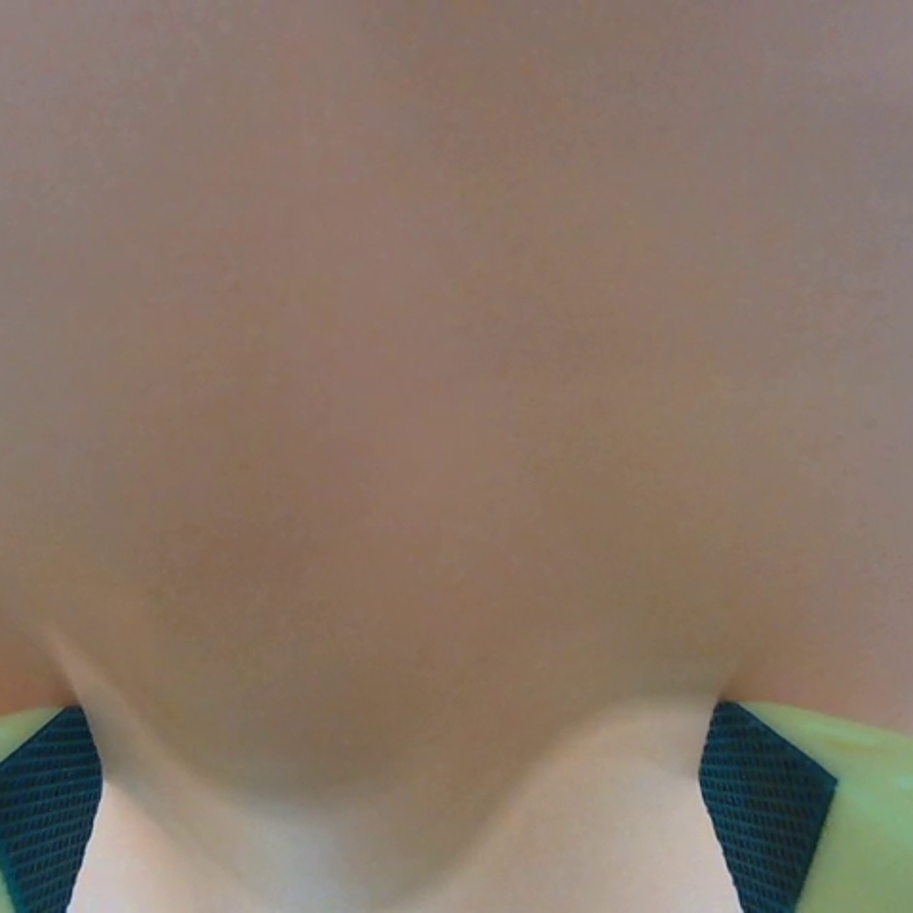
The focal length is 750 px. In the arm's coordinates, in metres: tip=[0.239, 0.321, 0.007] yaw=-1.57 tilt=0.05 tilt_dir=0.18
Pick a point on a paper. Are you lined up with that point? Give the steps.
Paper: pixel (398, 381)
Where the gripper would land: (400, 740)
Offset right in the picture ≈ 0.001 m
Offset up in the picture ≈ 0.048 m
Picture right, in the arm's axes = (cos(yaw), sin(yaw)) = (cos(-1.57), sin(-1.57)) = (0.001, -1.000)
Picture up, in the arm's axes = (-sin(yaw), cos(yaw)) = (1.000, 0.001)
Move = offset right * picture right + offset up * picture up = 0.001 * (0.001, -1.000) + 0.048 * (1.000, 0.001) = (0.048, -0.001) m
Target = tip + move = (0.239, 0.321) + (0.048, -0.001) = (0.287, 0.320) m
Length of the move = sqrt(0.048^2 + (-0.001)^2) = 0.048 m
Lined up (within 0.02 m)? 0.048 >= 0.02, so no
